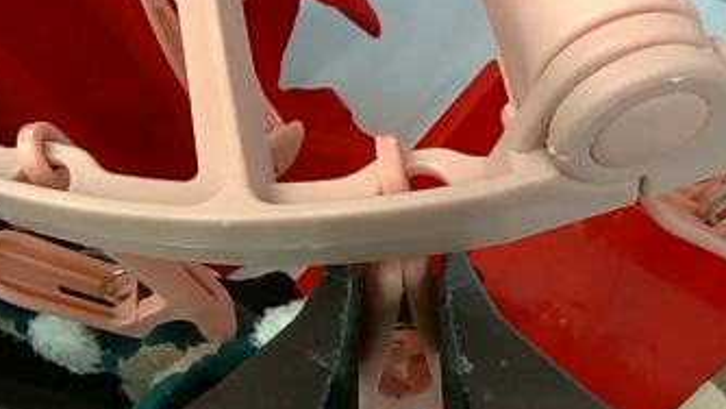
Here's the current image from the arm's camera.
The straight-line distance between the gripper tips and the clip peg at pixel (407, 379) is 1.9 cm.
